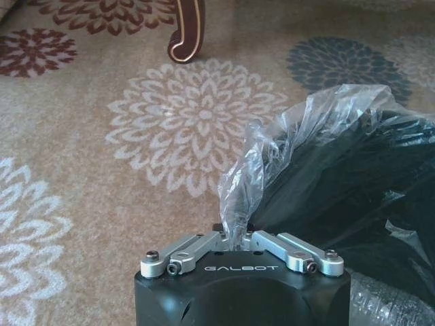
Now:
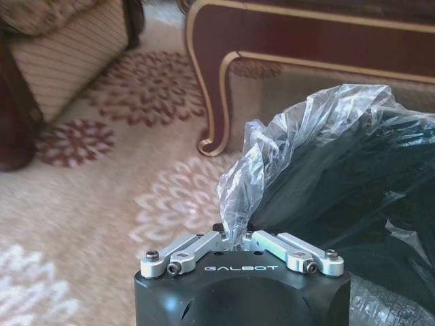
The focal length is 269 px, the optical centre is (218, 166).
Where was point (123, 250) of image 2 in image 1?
[100, 152]
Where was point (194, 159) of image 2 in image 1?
[166, 65]
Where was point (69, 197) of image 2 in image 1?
[34, 106]
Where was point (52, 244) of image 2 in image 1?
[23, 150]
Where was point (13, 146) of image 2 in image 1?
out of view
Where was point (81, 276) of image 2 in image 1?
[59, 175]
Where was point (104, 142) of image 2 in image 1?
[64, 51]
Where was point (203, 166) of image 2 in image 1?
[176, 72]
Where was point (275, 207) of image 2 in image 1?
moved
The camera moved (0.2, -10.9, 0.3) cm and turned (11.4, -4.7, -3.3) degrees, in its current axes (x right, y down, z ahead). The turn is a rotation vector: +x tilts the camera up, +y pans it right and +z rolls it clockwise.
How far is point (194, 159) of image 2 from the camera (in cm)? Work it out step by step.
Match in image 1: (166, 65)
Lens distortion: small
Corrected for the turn = (166, 65) rotated by (-11.4, 4.7, 3.3) degrees = (195, 121)
Shift in y = 121 − 159 = -38 px
Pixels from centre = 121 − 166 = -45 px
Depth = (focal length × move down − pixels from centre × move ahead) ÷ shift = (269 × (-10.9) − (-45) × 0.3) ÷ (-38) = (-2932.1 − (-13.5)) ÷ (-38) = -2918.6 ÷ (-38) = 76.8 cm
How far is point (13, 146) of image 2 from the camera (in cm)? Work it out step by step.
Match in image 1: out of view, so can't triangulate
Depth ≈ 64.6 cm
